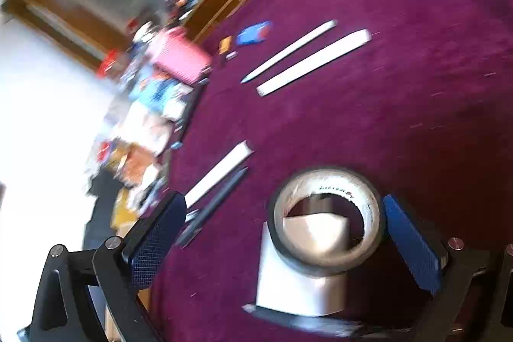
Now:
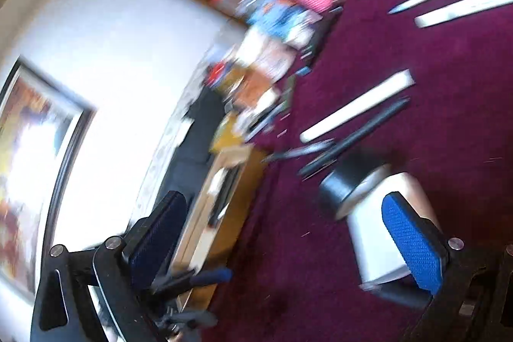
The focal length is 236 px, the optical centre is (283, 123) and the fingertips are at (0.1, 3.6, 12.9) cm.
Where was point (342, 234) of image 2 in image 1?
[217, 291]
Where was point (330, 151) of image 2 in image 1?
[196, 221]
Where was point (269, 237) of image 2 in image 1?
[169, 302]
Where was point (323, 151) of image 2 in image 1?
[191, 221]
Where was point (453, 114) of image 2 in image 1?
[282, 176]
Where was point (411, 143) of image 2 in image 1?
[250, 207]
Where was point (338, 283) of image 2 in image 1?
[226, 331]
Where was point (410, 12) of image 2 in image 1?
[258, 80]
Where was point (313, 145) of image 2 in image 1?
[188, 215]
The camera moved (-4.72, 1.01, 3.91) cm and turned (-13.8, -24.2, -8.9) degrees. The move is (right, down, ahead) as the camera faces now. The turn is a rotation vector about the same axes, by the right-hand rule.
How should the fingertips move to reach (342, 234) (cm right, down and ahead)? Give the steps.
Match in image 1: (217, 291)
Lens distortion: too large to triangulate
Depth by eye ≈ 17.6 cm
Right of the camera ≈ 4.9 cm
Down from the camera ≈ 9.2 cm
Offset = (right, down, depth) - fingertips = (4.9, 9.2, 17.6) - (0.1, 3.6, 12.9) = (4.8, 5.6, 4.7) cm
Between the fingers? no
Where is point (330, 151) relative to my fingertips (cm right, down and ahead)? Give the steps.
Match in image 1: (196, 221)
Lens distortion: too large to triangulate
Depth by eye ≈ 23.4 cm
Right of the camera = (x - centre x) · depth / focal length = (330 - 283) · 23.4 / 236 = 4.7 cm
Down from the camera = (y - centre y) · depth / focal length = (151 - 123) · 23.4 / 236 = 2.8 cm
Offset = (right, down, depth) - fingertips = (4.7, 2.8, 23.4) - (0.1, 3.6, 12.9) = (4.6, -0.8, 10.5) cm
Between the fingers? no
